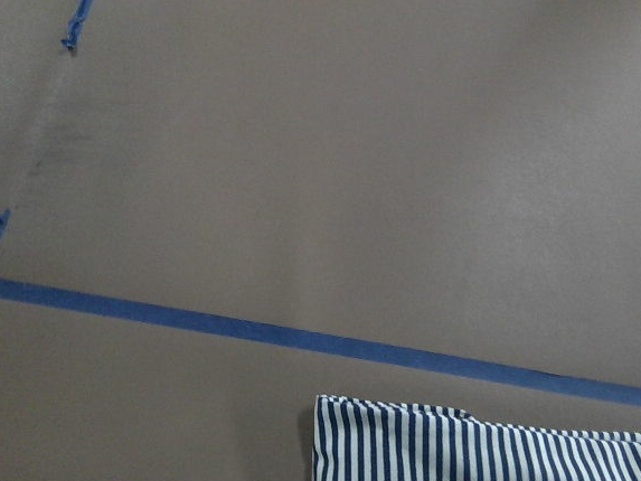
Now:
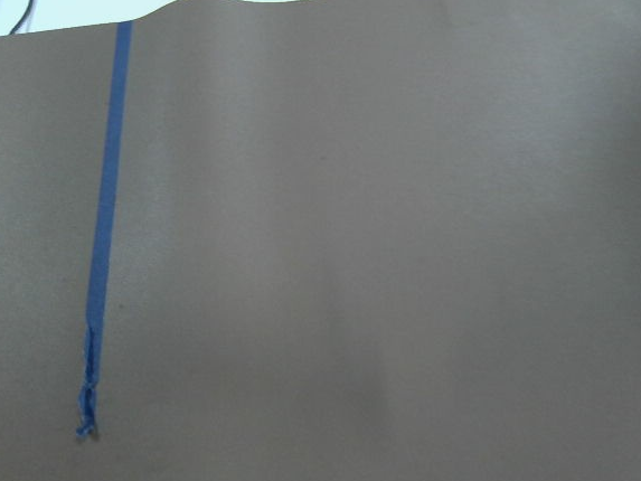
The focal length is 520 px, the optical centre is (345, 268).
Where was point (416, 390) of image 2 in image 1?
[324, 89]
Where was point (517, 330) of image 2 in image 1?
[409, 71]
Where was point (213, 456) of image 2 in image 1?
[159, 92]
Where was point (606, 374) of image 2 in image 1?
[462, 113]
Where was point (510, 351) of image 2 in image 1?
[400, 83]
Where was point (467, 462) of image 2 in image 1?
[345, 140]
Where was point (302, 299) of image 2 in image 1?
[258, 11]
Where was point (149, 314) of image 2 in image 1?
out of view
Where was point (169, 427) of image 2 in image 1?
[131, 66]
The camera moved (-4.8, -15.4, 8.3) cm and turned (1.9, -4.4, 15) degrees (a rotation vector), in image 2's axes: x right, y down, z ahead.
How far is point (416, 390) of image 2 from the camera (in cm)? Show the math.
Match in image 1: (324, 89)
Lens distortion: small
Corrected for the turn = (324, 89) rotated by (-1.9, 4.4, -15) degrees = (321, 115)
Shift in y = 115 - 390 = -275 px
Pixels from centre = 115 - 268 = -153 px
Depth = (focal length * move down - pixels from centre * move ahead) / shift = (520 * (-15.4) - (-153) * 8.3) / (-275) = (-8008 - (-1269.9)) / (-275) = -6738.1 / (-275) = 24.5 cm
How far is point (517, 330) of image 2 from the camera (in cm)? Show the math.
Match in image 1: (409, 71)
Lens distortion: small
Corrected for the turn = (409, 71) rotated by (-1.9, 4.4, -15) degrees = (397, 74)
Shift in y = 74 - 330 = -256 px
Pixels from centre = 74 - 268 = -194 px
Depth = (focal length * move down - pixels from centre * move ahead) / shift = (520 * (-15.4) - (-194) * 8.3) / (-256) = (-8008 - (-1610.2)) / (-256) = -6397.8 / (-256) = 25.0 cm
